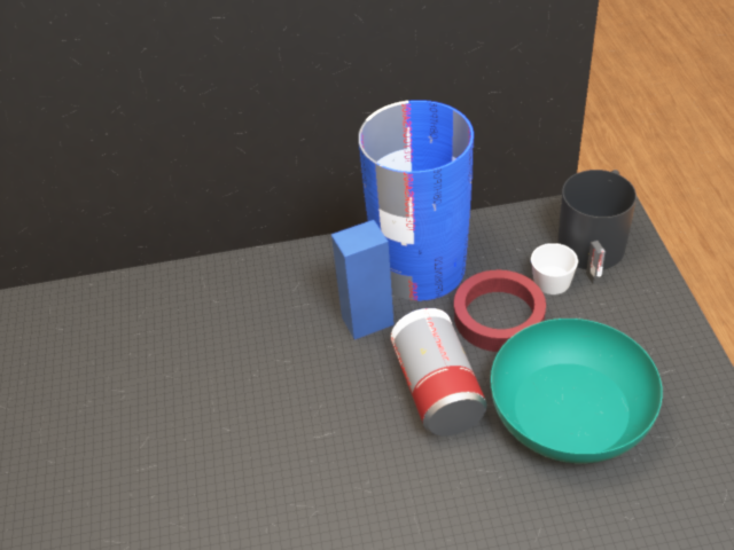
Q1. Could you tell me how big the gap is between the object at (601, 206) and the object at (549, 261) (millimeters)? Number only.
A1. 10

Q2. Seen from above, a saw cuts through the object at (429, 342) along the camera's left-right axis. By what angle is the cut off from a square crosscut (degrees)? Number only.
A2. 11

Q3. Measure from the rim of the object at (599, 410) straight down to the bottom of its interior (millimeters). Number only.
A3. 43

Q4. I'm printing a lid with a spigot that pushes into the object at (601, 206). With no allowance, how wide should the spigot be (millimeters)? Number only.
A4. 79

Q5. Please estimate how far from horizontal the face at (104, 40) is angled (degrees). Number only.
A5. 90

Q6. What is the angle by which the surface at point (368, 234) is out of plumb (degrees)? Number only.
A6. 90

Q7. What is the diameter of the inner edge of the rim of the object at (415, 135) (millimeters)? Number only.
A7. 114

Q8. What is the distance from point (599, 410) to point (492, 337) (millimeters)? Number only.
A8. 134

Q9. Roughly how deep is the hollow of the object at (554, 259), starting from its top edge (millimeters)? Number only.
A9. 32

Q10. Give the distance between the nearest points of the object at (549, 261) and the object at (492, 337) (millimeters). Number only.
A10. 9

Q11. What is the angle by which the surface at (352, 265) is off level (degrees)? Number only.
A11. 90

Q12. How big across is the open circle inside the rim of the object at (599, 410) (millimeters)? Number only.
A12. 163

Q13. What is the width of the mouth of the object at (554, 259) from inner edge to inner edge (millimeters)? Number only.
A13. 48

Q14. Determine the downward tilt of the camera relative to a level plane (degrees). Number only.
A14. 47

